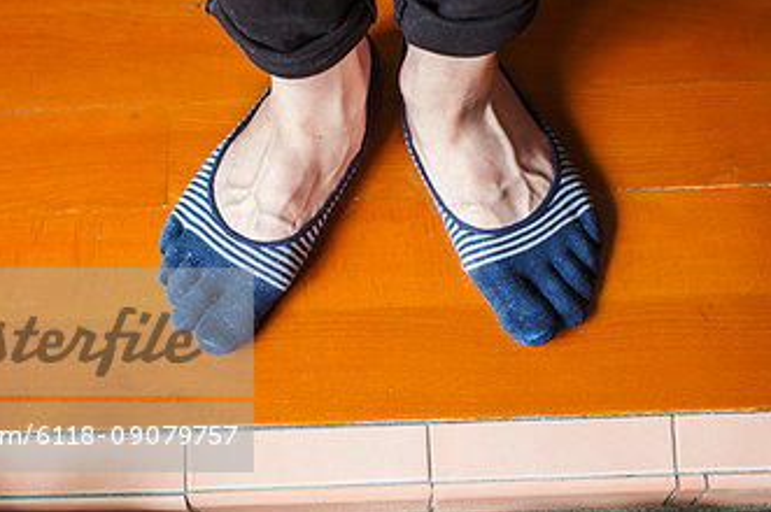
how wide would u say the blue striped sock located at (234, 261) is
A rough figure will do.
8cm
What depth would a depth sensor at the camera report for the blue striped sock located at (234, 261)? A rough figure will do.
74cm
